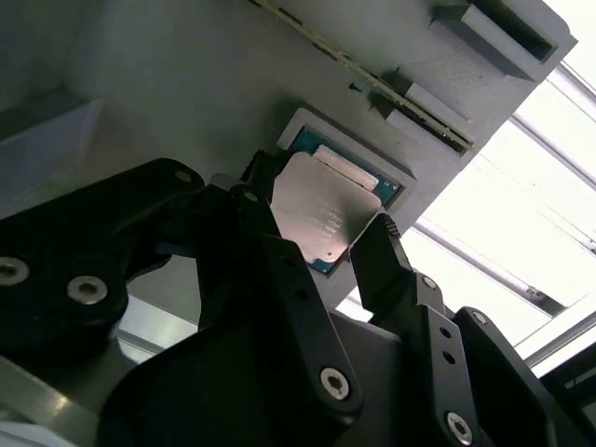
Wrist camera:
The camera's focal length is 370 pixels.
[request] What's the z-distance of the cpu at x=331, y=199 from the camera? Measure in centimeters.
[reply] roughly 14.6 cm
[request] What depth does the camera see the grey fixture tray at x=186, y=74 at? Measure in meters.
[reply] roughly 0.141 m
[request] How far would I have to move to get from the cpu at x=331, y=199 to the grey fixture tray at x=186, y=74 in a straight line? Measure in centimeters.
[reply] roughly 7.4 cm
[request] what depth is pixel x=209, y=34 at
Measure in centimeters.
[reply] roughly 13.4 cm
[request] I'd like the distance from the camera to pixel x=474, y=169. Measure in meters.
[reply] roughly 0.165 m
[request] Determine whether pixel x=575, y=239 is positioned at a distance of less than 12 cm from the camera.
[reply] no
